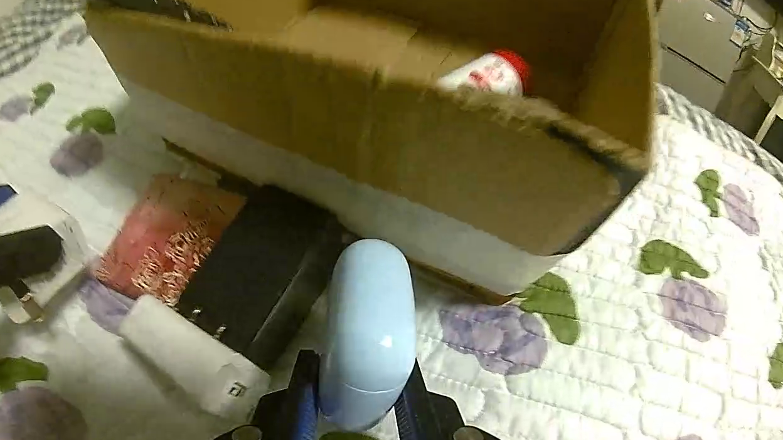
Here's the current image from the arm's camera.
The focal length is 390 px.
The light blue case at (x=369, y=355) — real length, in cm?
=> approx. 5.3 cm
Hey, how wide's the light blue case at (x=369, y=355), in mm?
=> approx. 21 mm
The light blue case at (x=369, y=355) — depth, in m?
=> approx. 0.084 m
